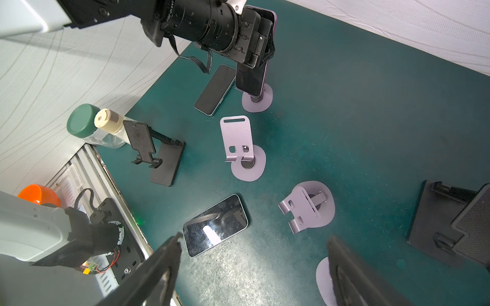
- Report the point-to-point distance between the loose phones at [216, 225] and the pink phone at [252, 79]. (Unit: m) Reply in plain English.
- The pink phone lies at a distance from the loose phones of about 0.303 m.
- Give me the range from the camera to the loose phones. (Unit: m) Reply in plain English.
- The loose phones lie at roughly 0.371 m from the camera.
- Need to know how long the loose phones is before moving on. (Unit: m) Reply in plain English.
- Physically, the loose phones are about 0.149 m in length.
